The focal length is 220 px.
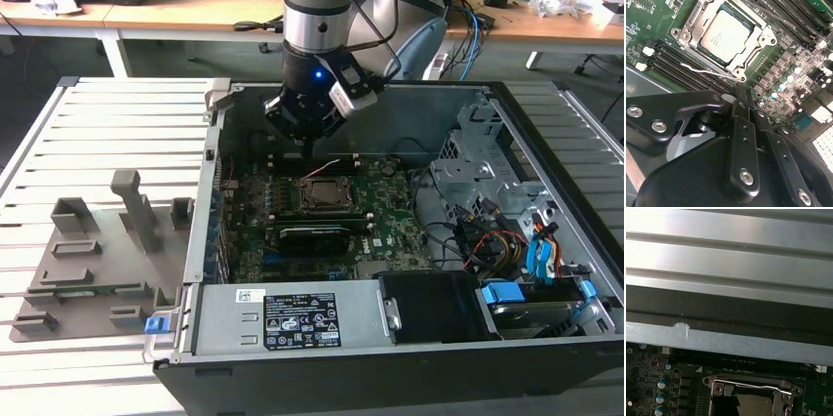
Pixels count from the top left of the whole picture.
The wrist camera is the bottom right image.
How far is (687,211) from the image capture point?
23.7 cm

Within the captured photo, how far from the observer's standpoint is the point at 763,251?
248mm

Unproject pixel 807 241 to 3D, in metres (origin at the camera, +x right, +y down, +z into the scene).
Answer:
(0.087, -0.078, 0.250)

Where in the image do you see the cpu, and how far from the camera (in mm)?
(756, 403), 215 mm

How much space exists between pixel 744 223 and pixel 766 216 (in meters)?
0.03

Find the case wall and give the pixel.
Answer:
[712,337]

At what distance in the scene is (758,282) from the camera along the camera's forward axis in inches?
9.88

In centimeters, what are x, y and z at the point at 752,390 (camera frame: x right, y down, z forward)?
(2.3, 7.9, 21.8)

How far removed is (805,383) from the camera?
0.23m

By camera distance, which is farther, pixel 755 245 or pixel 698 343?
pixel 755 245

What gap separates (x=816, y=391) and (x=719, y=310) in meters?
0.20

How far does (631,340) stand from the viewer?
0.07m

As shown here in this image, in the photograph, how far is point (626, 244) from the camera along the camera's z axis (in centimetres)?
23.4

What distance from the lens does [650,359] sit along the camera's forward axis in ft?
0.71

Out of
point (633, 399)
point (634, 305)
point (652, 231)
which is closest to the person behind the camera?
point (634, 305)

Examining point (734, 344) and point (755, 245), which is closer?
point (734, 344)

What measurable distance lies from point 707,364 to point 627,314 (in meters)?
0.16

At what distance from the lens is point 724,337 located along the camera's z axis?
71 millimetres

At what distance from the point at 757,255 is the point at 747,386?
0.14m
